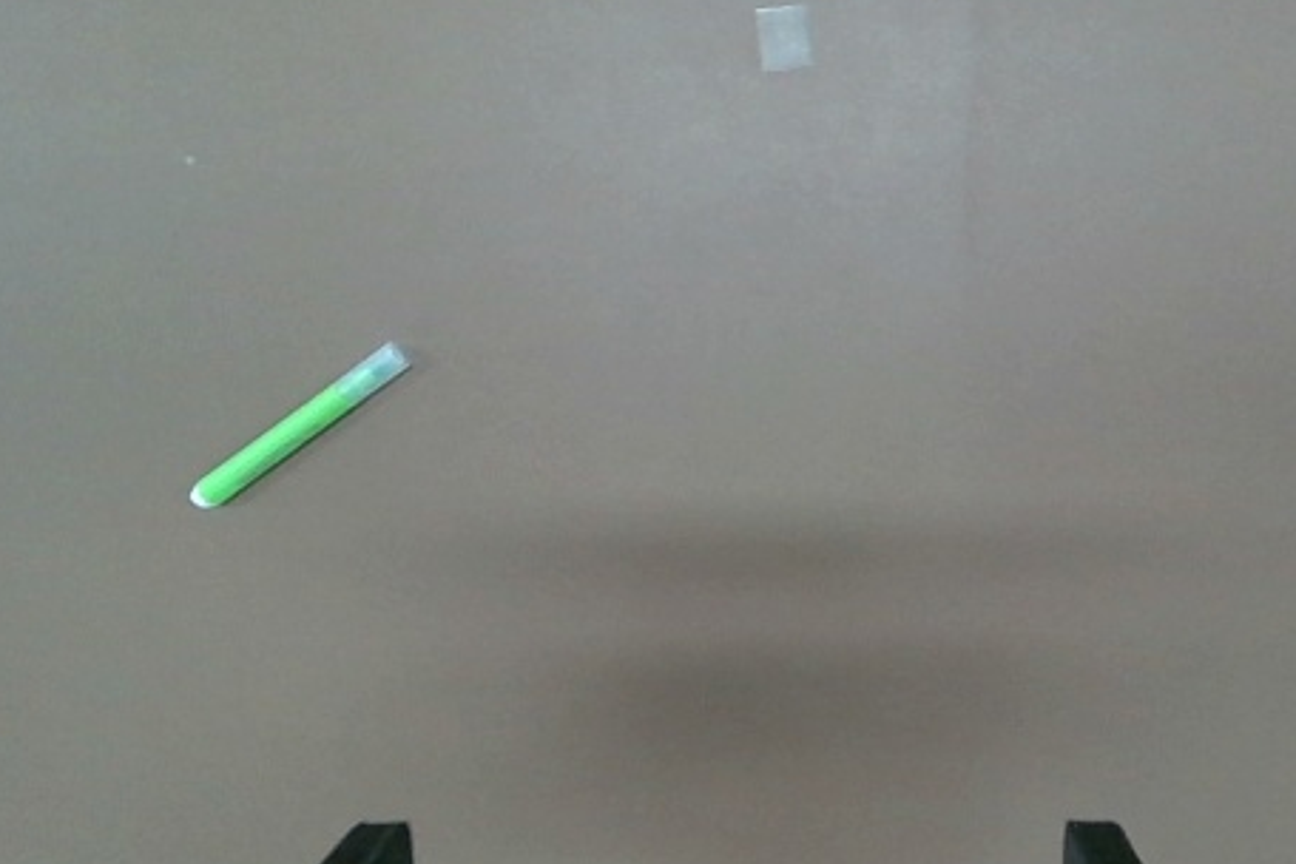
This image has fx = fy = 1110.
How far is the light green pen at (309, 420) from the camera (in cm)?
58.5
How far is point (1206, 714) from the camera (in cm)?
58.4
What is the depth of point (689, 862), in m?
0.600
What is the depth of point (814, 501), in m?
0.568
